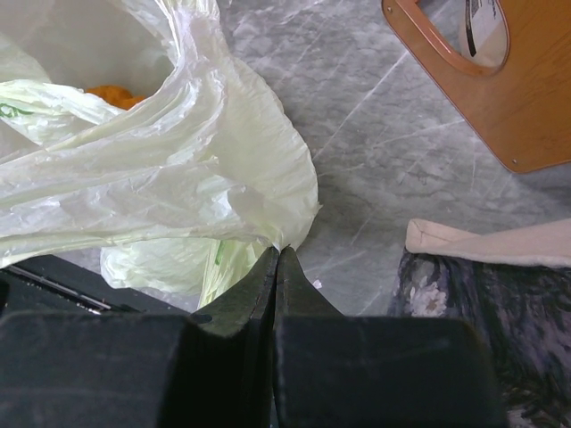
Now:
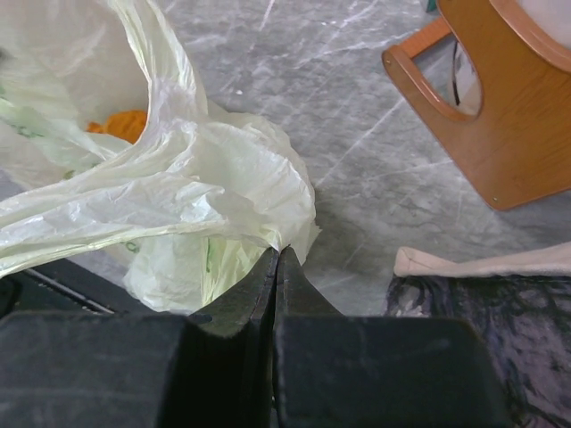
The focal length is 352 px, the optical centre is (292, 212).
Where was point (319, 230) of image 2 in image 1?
[321, 205]
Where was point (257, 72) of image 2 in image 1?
[239, 31]
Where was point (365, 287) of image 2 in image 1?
[374, 264]
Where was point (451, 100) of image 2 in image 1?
[463, 50]
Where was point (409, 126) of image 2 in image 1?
[414, 83]
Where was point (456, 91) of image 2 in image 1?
[471, 39]
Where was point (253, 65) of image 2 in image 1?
[234, 23]
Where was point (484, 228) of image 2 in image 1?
[500, 193]
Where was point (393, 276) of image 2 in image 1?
[405, 252]
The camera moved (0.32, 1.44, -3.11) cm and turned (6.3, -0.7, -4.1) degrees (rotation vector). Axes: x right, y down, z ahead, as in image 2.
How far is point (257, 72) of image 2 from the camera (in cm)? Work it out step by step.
Match in image 1: (239, 31)
Lens distortion: small
Without the rotation = (239, 31) rotated by (-6.3, 0.7, 4.1) degrees = (257, 75)
Parallax in y = 75 − 72 = 3 px, too small to triangulate
Depth by eye ≈ 39.6 cm
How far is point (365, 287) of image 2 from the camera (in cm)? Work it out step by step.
Match in image 1: (374, 264)
Lens distortion: small
Without the rotation = (374, 264) rotated by (-6.3, 0.7, 4.1) degrees = (375, 311)
Parallax in y = 311 − 287 = 24 px
Pixels from centre = 311 − 212 = 99 px
Depth = (focal length × move down − pixels from centre × move ahead) ÷ parallax = (352 × 1.44 − 99 × (-3.11)) ÷ 24 = (506.88 − (-307.89)) ÷ 24 = 814.77 ÷ 24 = 33.9 cm
